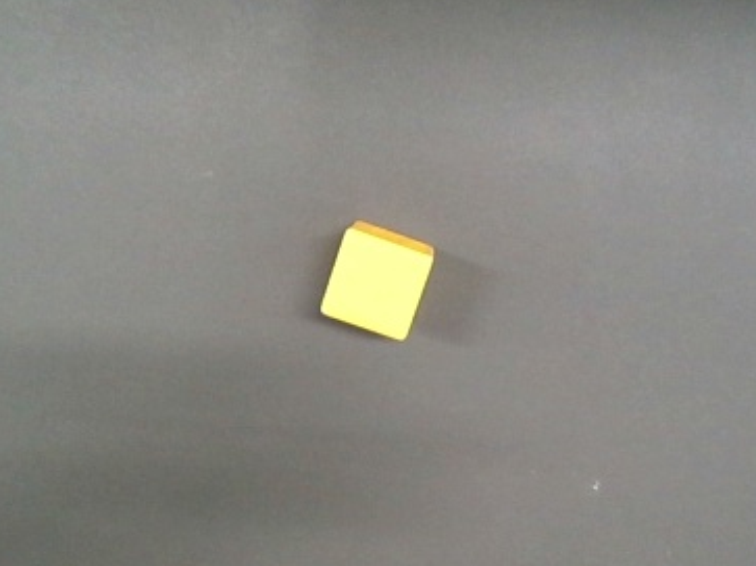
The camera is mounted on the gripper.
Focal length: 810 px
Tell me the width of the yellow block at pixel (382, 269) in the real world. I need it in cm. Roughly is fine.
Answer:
5cm.
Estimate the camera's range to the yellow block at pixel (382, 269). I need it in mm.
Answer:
441mm.
